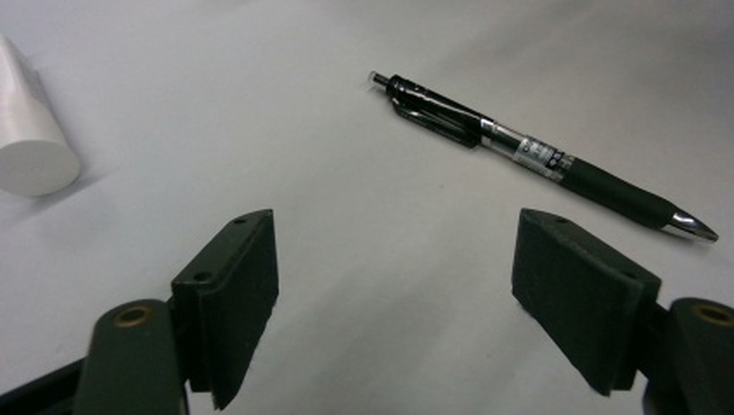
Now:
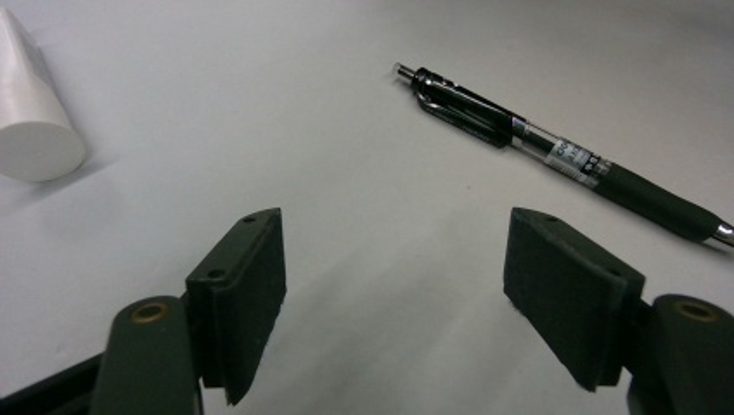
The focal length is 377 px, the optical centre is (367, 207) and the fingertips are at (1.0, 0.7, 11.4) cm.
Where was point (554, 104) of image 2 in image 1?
[523, 104]
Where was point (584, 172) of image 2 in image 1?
[549, 167]
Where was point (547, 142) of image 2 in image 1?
[514, 140]
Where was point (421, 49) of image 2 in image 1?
[395, 54]
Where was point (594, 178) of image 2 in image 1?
[559, 173]
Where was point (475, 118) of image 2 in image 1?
[446, 120]
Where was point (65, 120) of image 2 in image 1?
[60, 138]
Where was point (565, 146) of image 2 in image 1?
[530, 143]
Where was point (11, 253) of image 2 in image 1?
[12, 263]
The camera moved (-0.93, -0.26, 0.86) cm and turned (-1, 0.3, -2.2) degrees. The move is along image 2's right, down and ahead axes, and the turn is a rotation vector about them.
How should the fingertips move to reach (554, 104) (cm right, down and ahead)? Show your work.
Same point in image 1: (523, 104)
Lens distortion: small
Without the rotation = (523, 104) rotated by (1, -0.3, 2.2) degrees = (525, 103)
Disparity in x = 525 − 554 = -29 px
Pixels from centre = 525 − 367 = 158 px
Depth = (focal length × move right − pixels from centre × move ahead) / disparity = (377 × (-0.93) − 158 × 0.86) / (-29) = (-350.61 − 135.88) / (-29) = -486.49 / (-29) = 16.8 cm
Right of the camera = (x − centre x) × depth / focal length = (554 − 367) × 16.8 / 377 = 8.3 cm
Down from the camera = (y − centre y) × depth / focal length = (104 − 207) × 16.8 / 377 = -4.6 cm
From the fingertips = (right, down, depth) − fingertips = (8.3, -4.6, 16.8) − (1.0, 0.7, 11.4) = (7.3, -5.3, 5.4) cm
Would closing now pinch that exact spot? no
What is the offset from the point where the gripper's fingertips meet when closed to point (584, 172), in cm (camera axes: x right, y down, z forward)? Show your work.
Same point in image 1: (549, 167)
Lens distortion: small
Without the rotation = (549, 167) rotated by (1, -0.3, 2.2) degrees = (548, 167)
Disparity in x = 548 − 584 = -36 px
Pixels from centre = 548 − 367 = 181 px
Depth = (focal length × move right − pixels from centre × move ahead) / disparity = (377 × (-0.93) − 181 × 0.86) / (-36) = (-350.61 − 155.66) / (-36) = -506.27 / (-36) = 14.1 cm
Right of the camera = (x − centre x) × depth / focal length = (584 − 367) × 14.1 / 377 = 8.1 cm
Down from the camera = (y − centre y) × depth / focal length = (172 − 207) × 14.1 / 377 = -1.3 cm
From the fingertips = (right, down, depth) − fingertips = (8.1, -1.3, 14.1) − (1.0, 0.7, 11.4) = (7.1, -2.0, 2.7) cm
Would closing now pinch that exact spot? no
